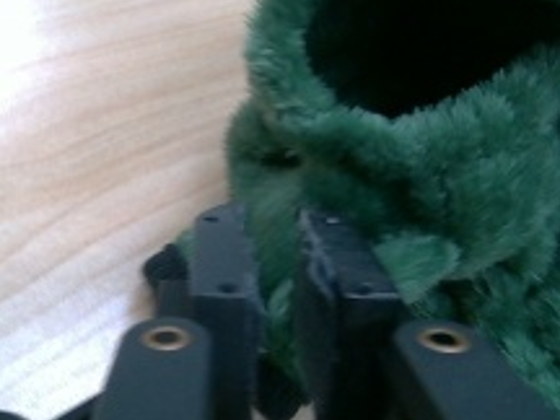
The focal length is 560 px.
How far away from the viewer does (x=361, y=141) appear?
0.099 metres

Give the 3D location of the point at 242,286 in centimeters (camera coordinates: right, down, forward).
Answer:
(-0.6, 1.1, 8.1)

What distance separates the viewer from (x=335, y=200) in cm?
10.7

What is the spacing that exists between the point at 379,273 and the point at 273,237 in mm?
36

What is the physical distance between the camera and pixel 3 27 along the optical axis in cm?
17.7

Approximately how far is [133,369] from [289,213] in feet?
0.193

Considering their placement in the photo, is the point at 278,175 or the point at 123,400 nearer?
the point at 123,400

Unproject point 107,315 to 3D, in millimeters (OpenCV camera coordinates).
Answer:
(-42, 26, 132)

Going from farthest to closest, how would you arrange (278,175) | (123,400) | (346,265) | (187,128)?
(187,128), (278,175), (346,265), (123,400)

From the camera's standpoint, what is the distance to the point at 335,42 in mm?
142

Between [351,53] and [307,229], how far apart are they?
0.068 meters

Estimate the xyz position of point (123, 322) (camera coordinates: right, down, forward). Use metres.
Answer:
(-0.038, 0.027, 0.132)

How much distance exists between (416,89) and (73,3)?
0.121m

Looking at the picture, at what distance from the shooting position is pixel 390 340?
7.6cm

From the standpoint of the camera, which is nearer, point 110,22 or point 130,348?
point 130,348

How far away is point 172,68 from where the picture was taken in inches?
7.63

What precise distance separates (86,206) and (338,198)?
0.247ft

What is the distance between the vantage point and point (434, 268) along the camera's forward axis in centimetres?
10.2

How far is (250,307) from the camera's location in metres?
0.079

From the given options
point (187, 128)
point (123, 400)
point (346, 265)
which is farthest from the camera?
point (187, 128)

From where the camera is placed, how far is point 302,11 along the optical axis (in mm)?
106

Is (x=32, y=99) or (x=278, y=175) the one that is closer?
(x=278, y=175)
